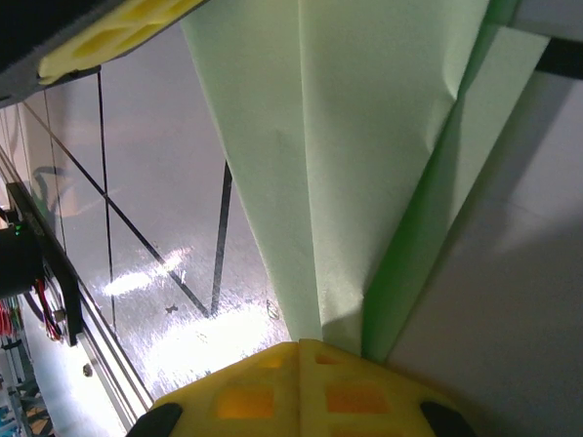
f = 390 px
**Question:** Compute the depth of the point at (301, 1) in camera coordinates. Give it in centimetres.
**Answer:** Looks like 7.3 cm.

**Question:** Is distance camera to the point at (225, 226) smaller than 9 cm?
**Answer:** No

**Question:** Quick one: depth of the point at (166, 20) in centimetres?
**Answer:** That's 6.9 cm.

